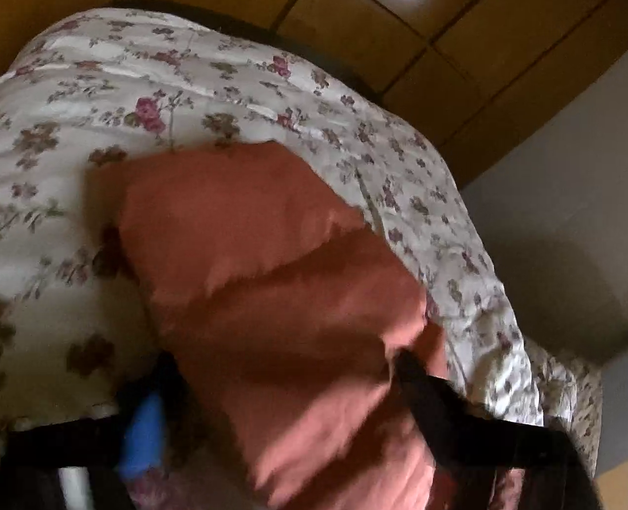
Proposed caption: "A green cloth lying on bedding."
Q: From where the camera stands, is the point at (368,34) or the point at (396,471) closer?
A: The point at (396,471)
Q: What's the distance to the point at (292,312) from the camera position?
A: 4.3 inches
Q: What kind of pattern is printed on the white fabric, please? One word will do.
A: Floral
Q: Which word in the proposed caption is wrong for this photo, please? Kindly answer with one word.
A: Green
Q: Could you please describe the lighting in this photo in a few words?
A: Dim, with soft shadows
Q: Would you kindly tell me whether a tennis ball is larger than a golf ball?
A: Yes, a tennis ball is larger than a golf ball.
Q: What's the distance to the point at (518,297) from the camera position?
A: 44.4 inches
